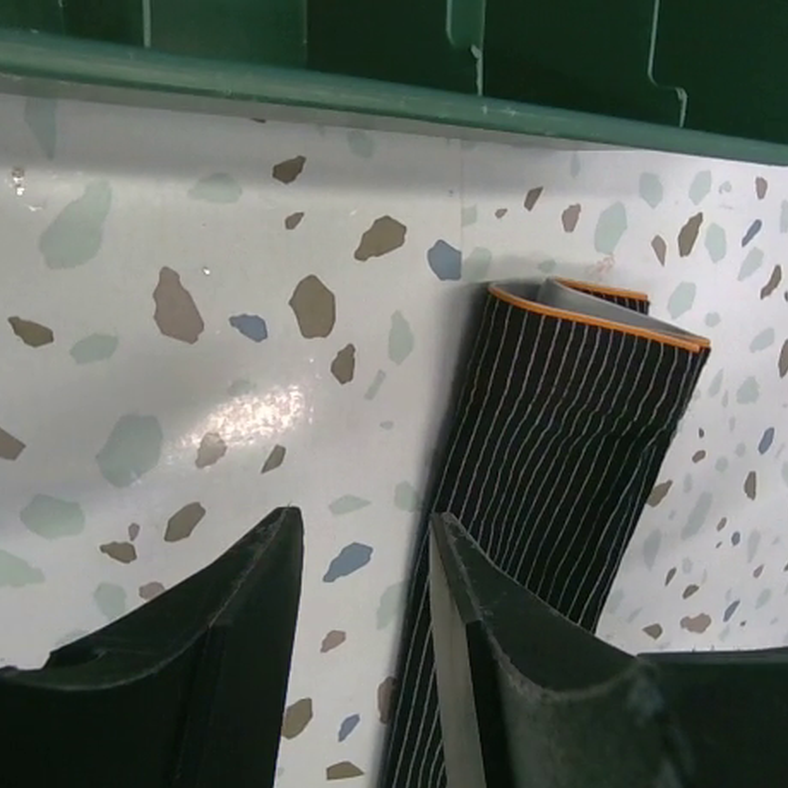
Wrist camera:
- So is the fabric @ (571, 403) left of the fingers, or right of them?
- Right, judging by the image.
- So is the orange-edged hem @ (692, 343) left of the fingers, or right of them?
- Right, judging by the image.
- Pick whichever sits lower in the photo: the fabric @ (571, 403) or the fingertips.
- The fingertips are lower in the photo.
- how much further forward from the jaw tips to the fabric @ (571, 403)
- Roughly 75 millimetres ahead of the tips.
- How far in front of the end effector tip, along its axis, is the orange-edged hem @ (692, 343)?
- The orange-edged hem @ (692, 343) is 88 millimetres ahead.
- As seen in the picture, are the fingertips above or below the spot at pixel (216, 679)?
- In the picture, the fingertips are above the spot at pixel (216, 679).
